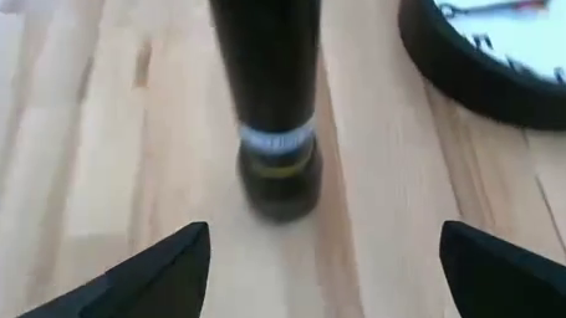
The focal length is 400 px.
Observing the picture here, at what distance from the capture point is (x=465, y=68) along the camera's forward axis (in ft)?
0.880

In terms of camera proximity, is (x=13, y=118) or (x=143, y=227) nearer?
(x=143, y=227)

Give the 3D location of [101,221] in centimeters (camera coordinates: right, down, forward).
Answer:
(-11.3, 3.9, 25.2)

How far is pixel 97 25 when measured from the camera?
34.0 centimetres

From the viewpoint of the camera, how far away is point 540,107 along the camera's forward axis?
256mm

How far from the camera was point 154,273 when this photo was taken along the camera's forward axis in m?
0.073

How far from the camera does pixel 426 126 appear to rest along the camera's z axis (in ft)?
0.921

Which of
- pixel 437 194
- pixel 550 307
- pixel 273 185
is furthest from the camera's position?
pixel 437 194

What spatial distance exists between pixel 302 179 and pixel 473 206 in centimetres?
11.6

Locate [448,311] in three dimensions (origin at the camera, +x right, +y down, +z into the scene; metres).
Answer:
(0.092, 0.085, 0.219)

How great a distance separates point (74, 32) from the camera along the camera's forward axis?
1.103ft

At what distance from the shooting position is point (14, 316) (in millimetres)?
224

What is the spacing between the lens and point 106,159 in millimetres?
275

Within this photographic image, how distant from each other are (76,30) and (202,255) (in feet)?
1.025

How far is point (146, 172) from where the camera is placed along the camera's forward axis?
0.269 metres

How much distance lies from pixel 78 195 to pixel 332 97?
184 millimetres

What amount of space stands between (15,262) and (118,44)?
0.591ft

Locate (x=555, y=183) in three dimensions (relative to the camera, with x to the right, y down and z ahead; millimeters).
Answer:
(177, 16, 256)

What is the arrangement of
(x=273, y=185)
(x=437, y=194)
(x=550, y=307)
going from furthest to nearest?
(x=437, y=194) → (x=273, y=185) → (x=550, y=307)

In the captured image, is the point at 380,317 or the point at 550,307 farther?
the point at 380,317

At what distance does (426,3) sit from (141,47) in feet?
0.718

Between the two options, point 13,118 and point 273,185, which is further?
point 13,118

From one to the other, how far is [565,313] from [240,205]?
0.670 feet
